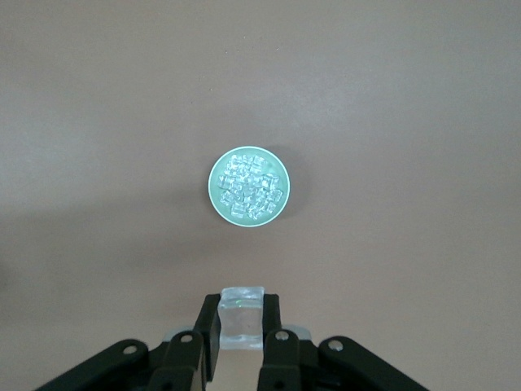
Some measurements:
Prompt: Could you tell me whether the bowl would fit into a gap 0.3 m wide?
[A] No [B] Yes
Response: [B]

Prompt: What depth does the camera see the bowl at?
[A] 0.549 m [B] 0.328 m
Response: [A]

